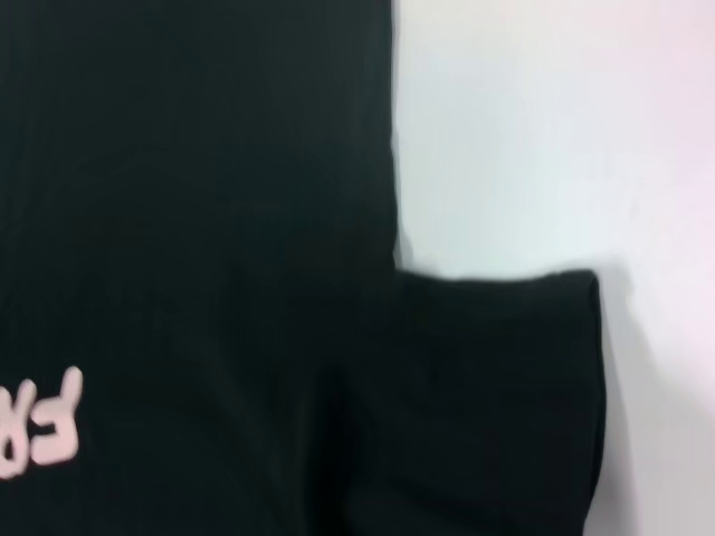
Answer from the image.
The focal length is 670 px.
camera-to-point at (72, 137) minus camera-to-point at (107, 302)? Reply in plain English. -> Roughly 0.066 metres.
